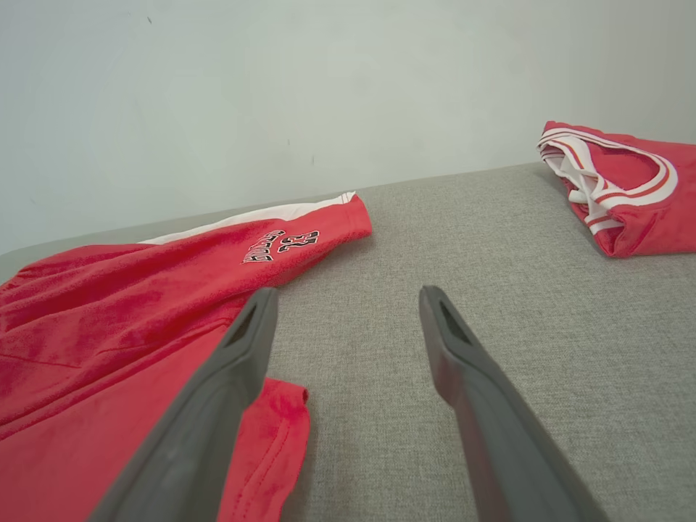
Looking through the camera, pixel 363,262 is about 10.9 inches away.
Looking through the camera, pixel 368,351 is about 8.0 inches away.
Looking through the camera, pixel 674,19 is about 18.2 inches away.
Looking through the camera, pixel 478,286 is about 9.1 inches away.
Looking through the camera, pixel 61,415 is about 7.5 inches away.
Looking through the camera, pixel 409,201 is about 14.4 inches away.
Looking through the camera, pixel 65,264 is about 11.0 inches away.
